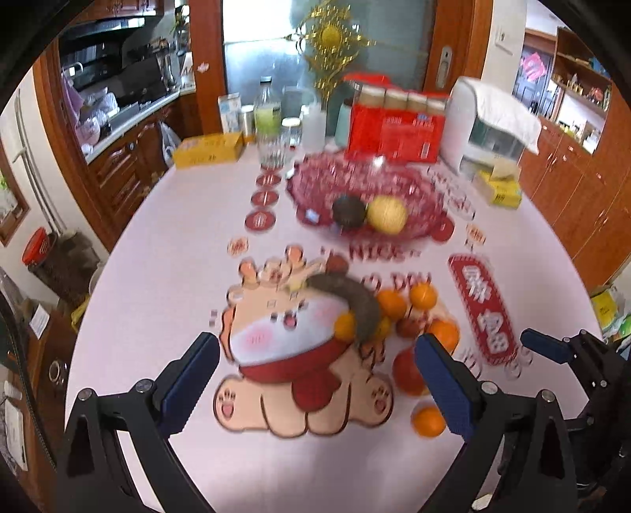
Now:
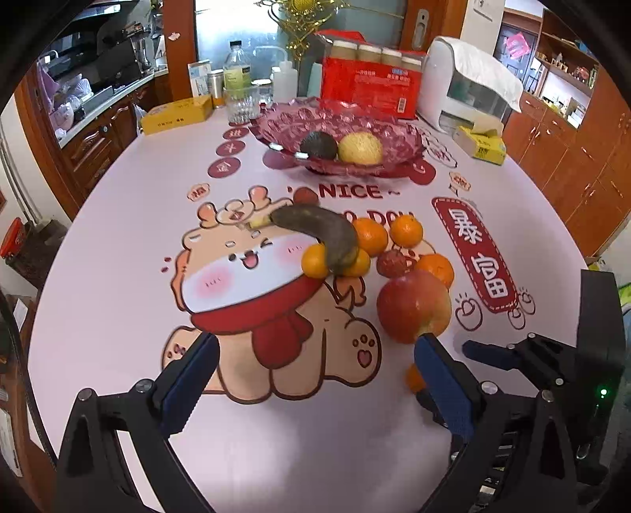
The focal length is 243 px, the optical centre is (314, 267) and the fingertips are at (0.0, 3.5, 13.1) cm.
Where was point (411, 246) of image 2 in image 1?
[426, 308]
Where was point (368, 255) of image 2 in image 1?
[389, 320]
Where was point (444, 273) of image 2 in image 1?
[452, 337]
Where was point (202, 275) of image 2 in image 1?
[248, 332]
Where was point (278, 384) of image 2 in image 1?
[311, 425]
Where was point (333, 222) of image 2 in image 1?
[361, 296]
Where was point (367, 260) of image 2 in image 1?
[388, 324]
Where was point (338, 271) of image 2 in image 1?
[364, 338]
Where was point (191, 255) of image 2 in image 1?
[236, 313]
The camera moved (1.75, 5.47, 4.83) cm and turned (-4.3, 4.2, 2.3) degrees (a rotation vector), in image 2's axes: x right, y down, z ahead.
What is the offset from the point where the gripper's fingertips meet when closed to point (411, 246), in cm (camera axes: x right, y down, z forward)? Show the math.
Same point in image 1: (426, 308)
Lens distortion: too large to triangulate
Depth ≈ 27.2 cm
Right of the camera ≈ 11.6 cm
Down from the camera ≈ -2.6 cm
From the fingertips = (right, down, depth) - fingertips = (11.6, -2.6, 27.2) - (0.0, 3.5, 13.1) = (11.6, -6.1, 14.1) cm
Between the fingers? no
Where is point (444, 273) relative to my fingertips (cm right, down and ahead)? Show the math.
Same point in image 1: (452, 337)
Lens distortion: too large to triangulate
Depth ≈ 22.5 cm
Right of the camera ≈ 13.4 cm
Down from the camera ≈ 0.6 cm
From the fingertips = (right, down, depth) - fingertips = (13.4, 0.6, 22.5) - (0.0, 3.5, 13.1) = (13.4, -2.9, 9.4) cm
Between the fingers? no
